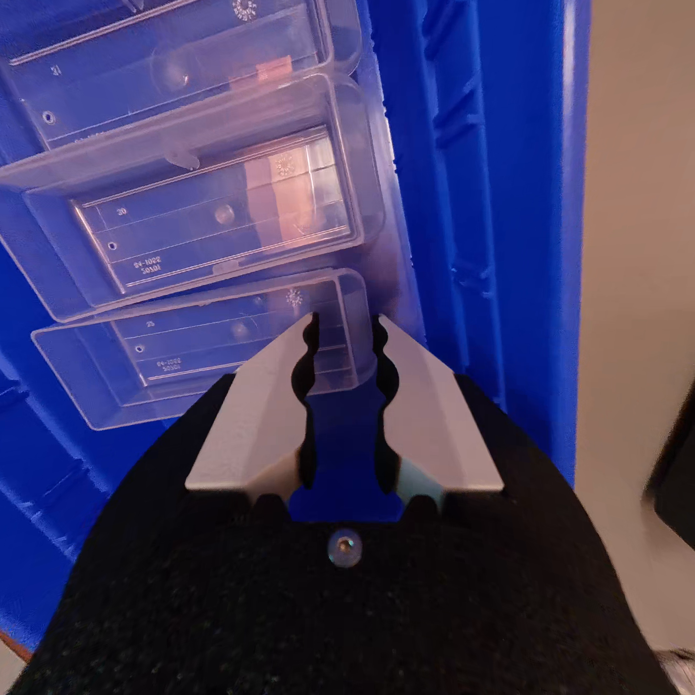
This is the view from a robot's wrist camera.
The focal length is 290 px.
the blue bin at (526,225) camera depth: 7 cm
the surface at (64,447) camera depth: 14 cm
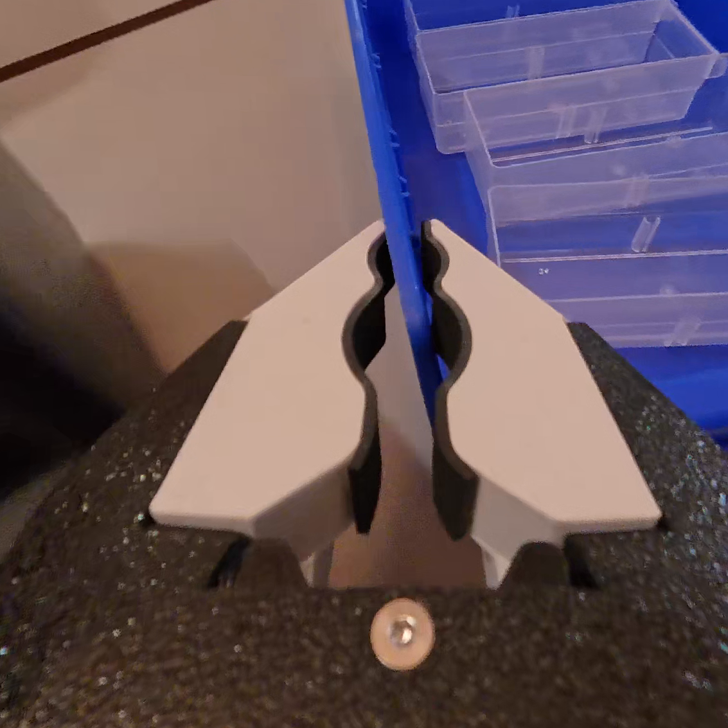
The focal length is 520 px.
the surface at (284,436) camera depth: 8 cm
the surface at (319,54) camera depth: 32 cm
